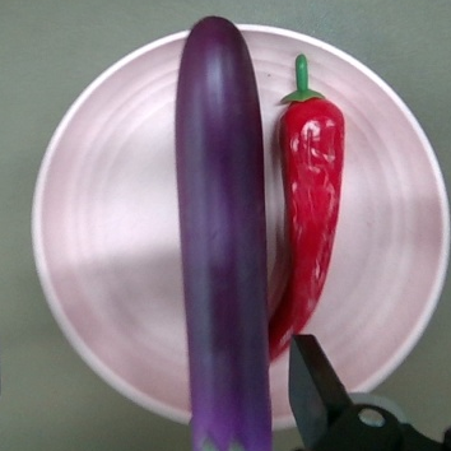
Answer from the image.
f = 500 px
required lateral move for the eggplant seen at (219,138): right
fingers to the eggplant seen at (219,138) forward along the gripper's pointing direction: 3.0 cm
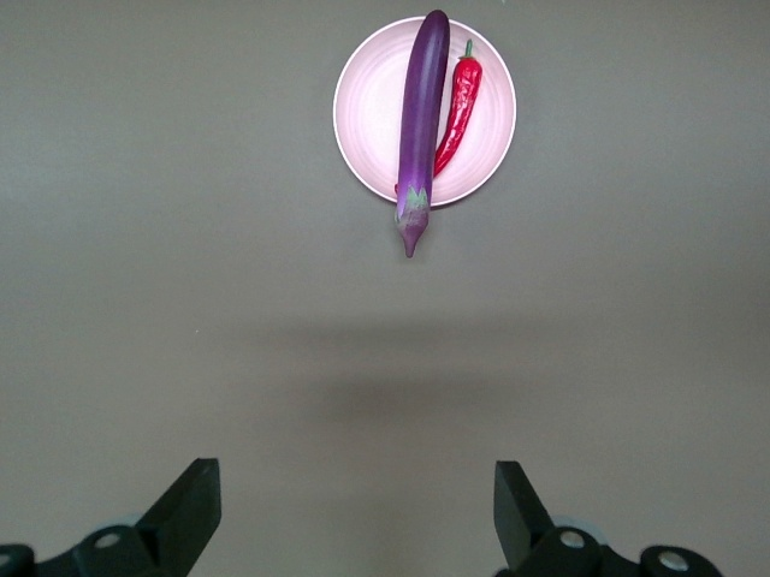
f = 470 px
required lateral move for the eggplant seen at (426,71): right
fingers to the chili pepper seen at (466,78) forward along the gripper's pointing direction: 34.6 cm
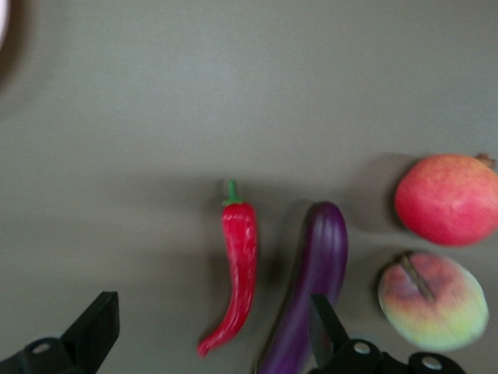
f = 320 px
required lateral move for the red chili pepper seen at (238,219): right
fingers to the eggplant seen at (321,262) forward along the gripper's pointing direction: 10.6 cm
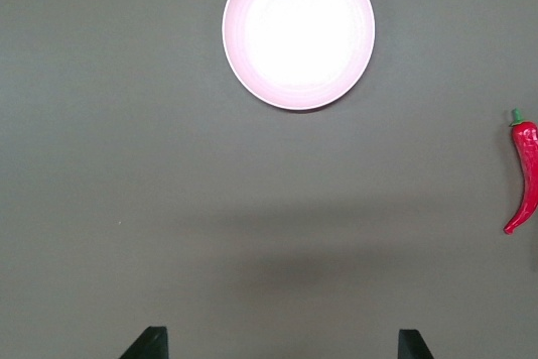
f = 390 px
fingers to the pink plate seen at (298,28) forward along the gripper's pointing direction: 37.7 cm
